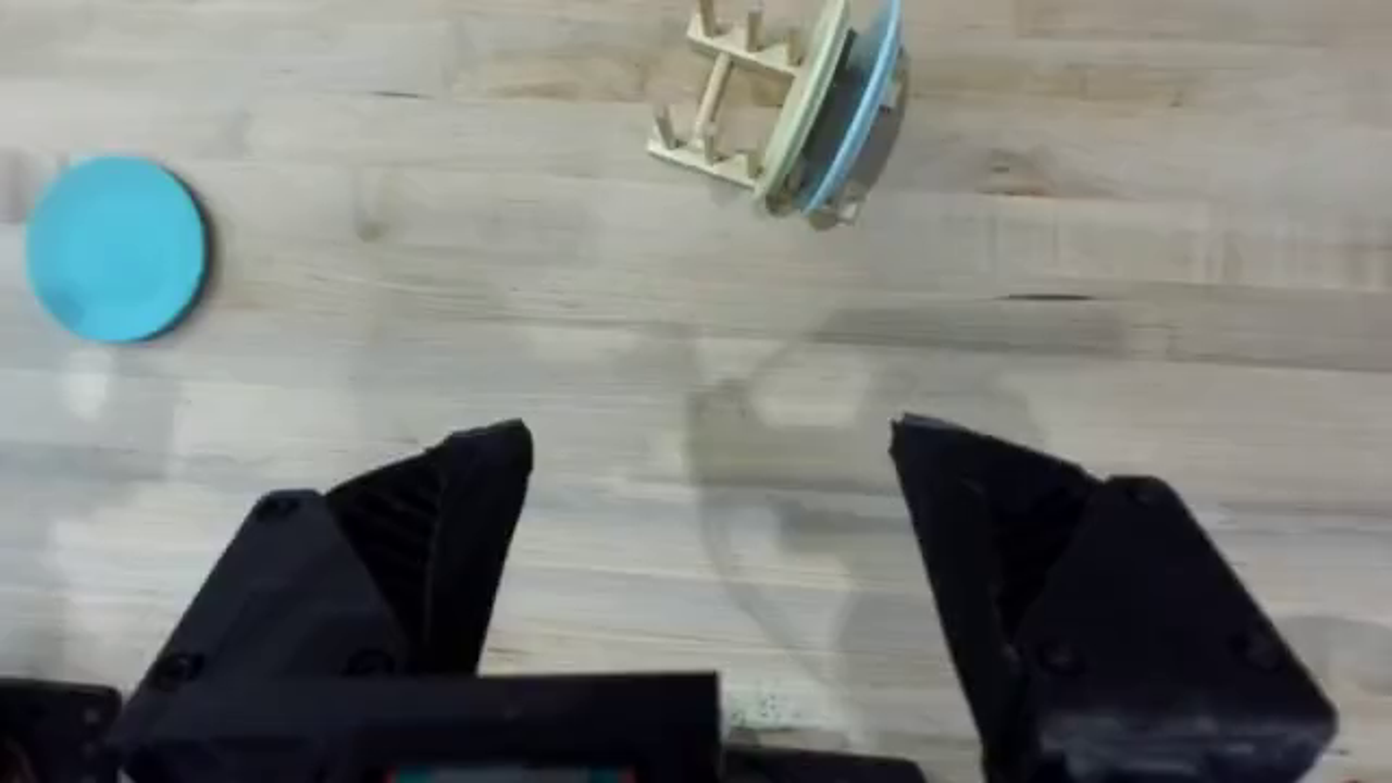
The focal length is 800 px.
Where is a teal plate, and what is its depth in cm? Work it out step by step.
Position in the image: (114, 246)
Edges: (27, 249), (214, 249)
Span in pixels = 214 - 27 = 187 px
Actual span ~ 11.9 cm
Distance from the camera = focal length * actual span / span in pixels = 800 * 11.9 / 187 = 50.9 cm
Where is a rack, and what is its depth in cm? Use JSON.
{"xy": [729, 109], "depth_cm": 46.9}
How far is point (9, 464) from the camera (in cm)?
50.3
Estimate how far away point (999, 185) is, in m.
0.461
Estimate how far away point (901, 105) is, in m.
0.464
